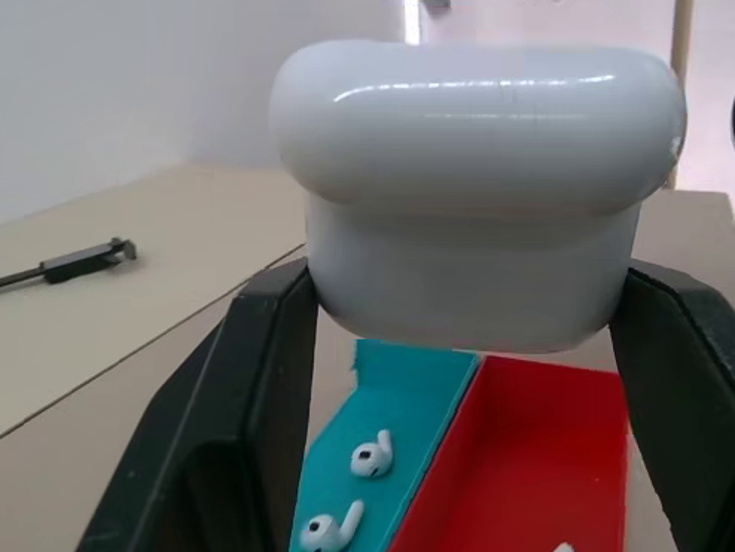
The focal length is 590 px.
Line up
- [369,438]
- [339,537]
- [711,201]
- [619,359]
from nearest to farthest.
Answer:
[619,359] → [339,537] → [369,438] → [711,201]

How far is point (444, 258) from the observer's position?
0.281ft

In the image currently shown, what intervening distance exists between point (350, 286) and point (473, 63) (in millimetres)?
39

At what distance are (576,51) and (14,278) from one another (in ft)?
1.73

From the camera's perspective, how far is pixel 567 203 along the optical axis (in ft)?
0.23

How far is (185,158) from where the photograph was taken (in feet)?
2.92

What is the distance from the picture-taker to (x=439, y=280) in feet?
0.29

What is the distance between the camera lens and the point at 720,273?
17.01 inches

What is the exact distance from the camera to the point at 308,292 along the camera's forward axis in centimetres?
9.5

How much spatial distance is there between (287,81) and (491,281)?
0.132 feet

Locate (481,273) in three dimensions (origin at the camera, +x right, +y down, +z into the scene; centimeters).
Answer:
(1.7, 0.0, 8.5)

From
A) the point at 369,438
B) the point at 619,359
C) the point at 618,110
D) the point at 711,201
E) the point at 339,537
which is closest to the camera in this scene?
the point at 618,110

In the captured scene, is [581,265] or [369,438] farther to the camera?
[369,438]

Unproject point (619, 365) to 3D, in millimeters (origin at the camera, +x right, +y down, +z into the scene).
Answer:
(41, 15, 94)

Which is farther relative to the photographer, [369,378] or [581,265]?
[369,378]

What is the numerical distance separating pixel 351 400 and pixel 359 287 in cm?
23.5

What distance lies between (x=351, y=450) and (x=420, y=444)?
0.03 metres

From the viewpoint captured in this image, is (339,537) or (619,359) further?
(339,537)

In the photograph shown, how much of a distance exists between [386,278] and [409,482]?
19.4cm

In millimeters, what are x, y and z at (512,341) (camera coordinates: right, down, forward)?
(23, 10, 91)

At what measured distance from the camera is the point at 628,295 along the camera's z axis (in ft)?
0.30

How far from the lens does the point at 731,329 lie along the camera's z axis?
0.07 meters

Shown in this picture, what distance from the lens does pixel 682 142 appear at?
6.9cm
